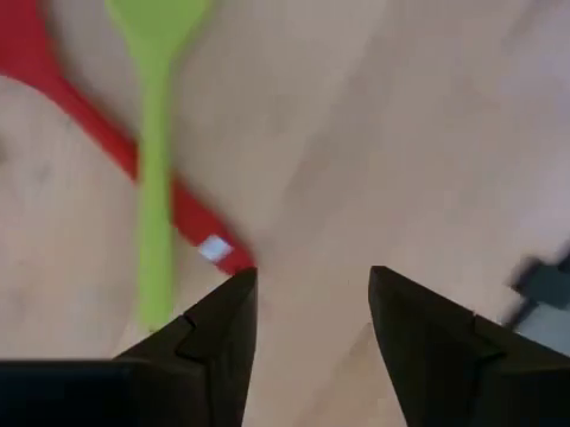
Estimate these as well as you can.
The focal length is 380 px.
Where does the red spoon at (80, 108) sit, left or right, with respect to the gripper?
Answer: left
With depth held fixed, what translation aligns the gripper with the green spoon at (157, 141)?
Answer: left 6.4 cm / up 2.7 cm
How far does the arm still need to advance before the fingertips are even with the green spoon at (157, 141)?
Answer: 7.6 cm
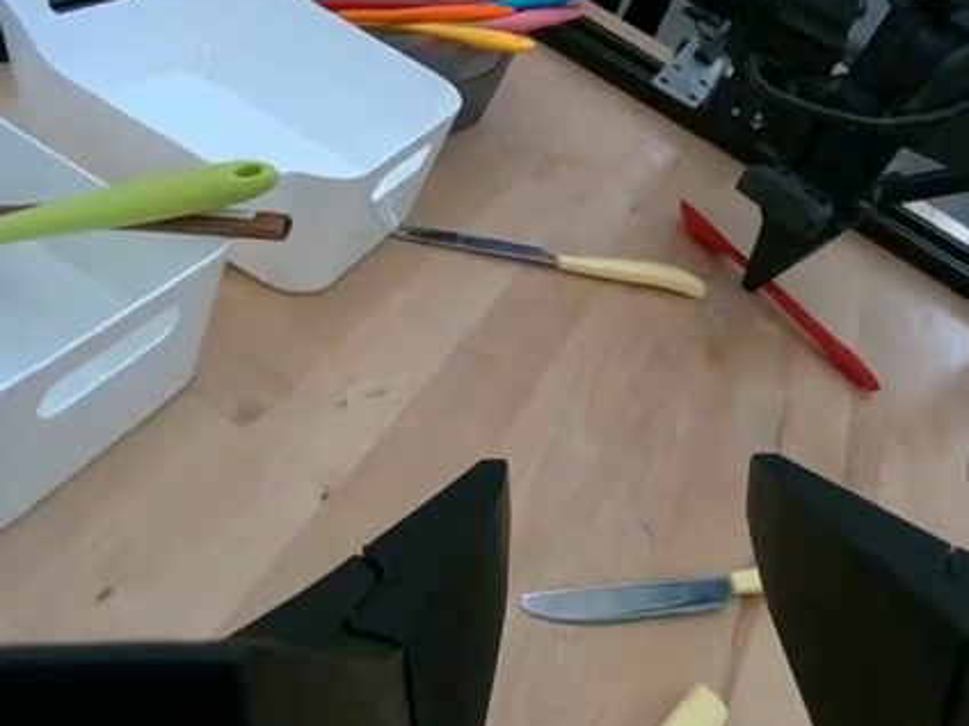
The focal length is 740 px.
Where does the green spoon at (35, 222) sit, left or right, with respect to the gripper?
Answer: left
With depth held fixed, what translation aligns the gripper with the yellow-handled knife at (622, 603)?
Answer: right 1.9 cm / down 15.6 cm
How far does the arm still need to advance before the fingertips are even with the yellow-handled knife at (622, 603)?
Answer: 16.7 cm
